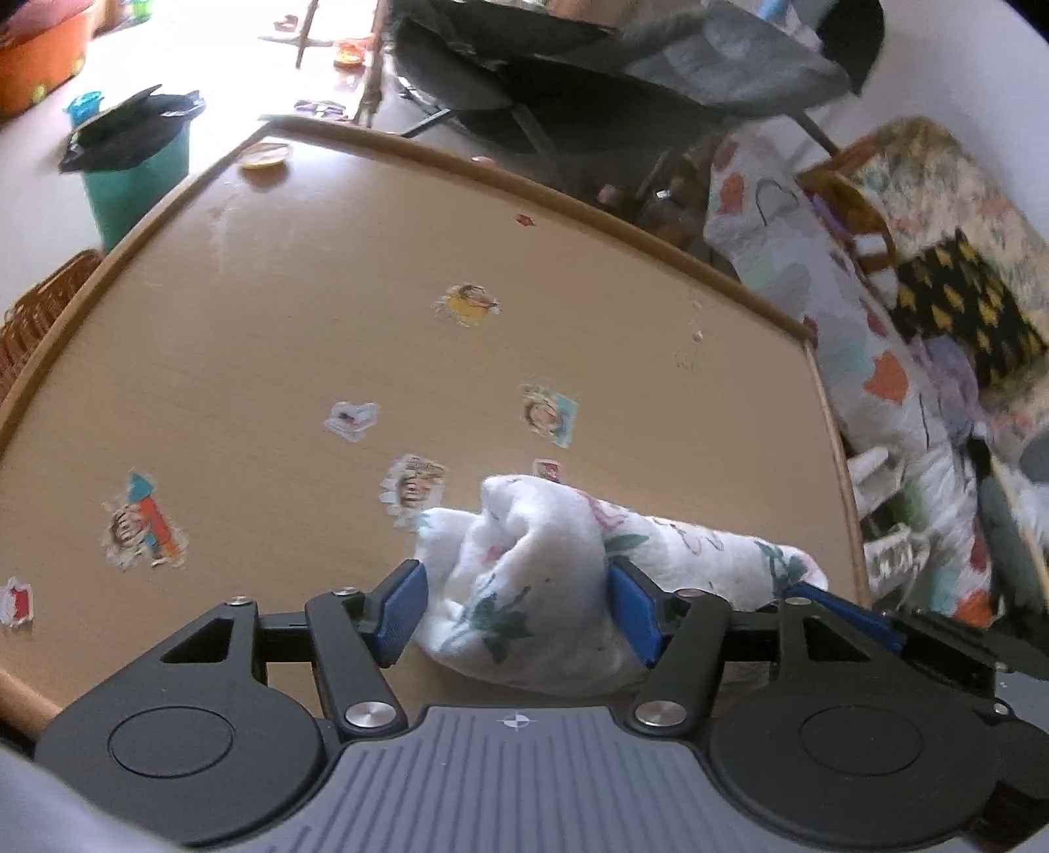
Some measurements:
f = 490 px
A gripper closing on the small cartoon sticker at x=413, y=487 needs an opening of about 2.3 cm.
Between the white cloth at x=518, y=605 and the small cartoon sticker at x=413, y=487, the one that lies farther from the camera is the small cartoon sticker.
